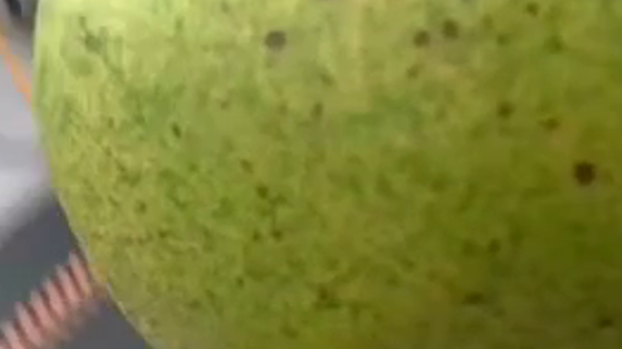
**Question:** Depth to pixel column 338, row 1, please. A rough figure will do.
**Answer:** 0.05 m

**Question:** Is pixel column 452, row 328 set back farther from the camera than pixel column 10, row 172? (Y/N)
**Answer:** N

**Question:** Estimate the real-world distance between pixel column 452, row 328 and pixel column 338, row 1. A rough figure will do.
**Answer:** 0.02 m

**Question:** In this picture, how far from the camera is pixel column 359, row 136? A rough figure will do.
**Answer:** 0.05 m

